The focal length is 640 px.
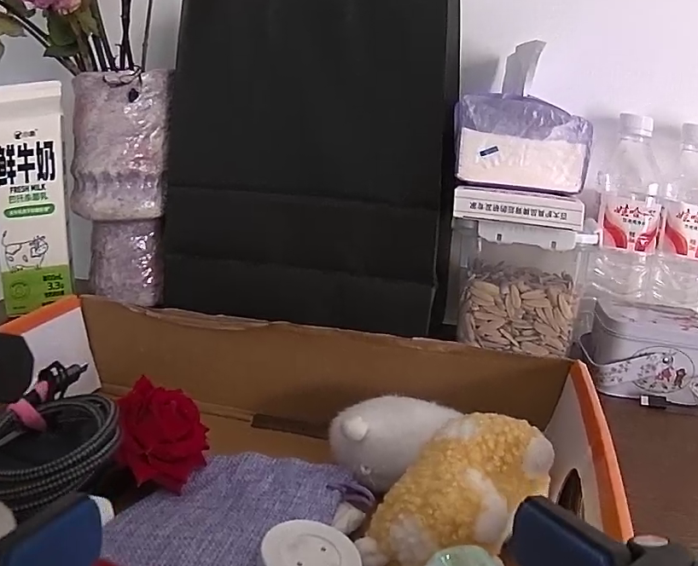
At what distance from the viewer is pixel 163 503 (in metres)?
0.275

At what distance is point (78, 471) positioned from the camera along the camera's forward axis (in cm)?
23.5

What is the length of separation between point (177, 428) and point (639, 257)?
42.4cm

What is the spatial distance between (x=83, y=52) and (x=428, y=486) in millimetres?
522

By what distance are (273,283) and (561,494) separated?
1.121 ft

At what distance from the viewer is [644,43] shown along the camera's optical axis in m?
0.525

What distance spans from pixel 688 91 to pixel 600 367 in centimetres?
28.5

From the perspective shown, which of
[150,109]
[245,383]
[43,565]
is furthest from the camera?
[150,109]

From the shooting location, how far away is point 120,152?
22.14 inches

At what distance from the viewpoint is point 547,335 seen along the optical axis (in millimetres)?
494

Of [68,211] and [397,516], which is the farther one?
[68,211]

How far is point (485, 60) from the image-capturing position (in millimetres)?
571

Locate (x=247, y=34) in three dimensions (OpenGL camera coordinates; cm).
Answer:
(-8.6, 22.2, -52.7)

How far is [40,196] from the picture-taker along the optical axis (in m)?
0.554

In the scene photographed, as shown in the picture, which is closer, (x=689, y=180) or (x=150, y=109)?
(x=689, y=180)

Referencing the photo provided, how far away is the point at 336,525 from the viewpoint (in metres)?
0.266

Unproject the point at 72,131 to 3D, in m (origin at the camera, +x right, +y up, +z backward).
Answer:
(-0.271, 0.156, -0.578)

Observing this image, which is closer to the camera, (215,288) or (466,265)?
(466,265)

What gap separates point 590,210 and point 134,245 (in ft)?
1.424

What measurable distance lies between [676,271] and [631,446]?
0.672 feet

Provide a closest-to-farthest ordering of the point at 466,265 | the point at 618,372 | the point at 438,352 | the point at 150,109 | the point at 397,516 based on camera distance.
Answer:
the point at 397,516 → the point at 438,352 → the point at 618,372 → the point at 466,265 → the point at 150,109

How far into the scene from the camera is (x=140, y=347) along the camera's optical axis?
401 millimetres

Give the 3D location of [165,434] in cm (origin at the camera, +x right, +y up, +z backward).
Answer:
(-8.6, -7.1, -28.5)
